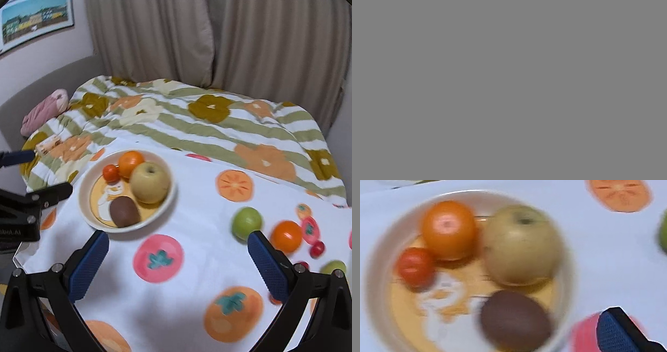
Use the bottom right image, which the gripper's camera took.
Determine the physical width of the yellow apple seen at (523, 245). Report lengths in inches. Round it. ~3 in
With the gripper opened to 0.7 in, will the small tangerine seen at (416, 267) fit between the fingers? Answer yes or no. No
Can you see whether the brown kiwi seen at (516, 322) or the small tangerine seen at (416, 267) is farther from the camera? The small tangerine
